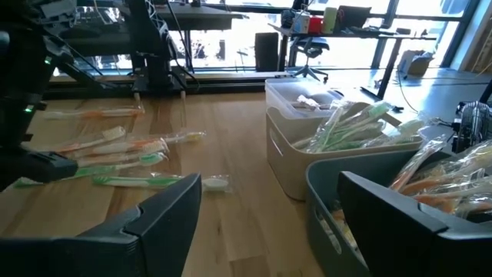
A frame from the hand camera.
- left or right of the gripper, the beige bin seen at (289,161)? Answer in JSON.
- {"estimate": "right"}
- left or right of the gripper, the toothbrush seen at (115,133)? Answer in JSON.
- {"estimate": "left"}
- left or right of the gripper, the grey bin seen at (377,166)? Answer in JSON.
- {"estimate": "right"}
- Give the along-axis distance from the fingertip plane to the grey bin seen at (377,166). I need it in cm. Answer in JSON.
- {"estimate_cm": 17.1}
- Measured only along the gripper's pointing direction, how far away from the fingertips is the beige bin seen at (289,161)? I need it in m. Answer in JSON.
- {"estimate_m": 0.179}
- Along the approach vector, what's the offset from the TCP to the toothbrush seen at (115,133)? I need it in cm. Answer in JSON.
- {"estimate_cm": 30.9}
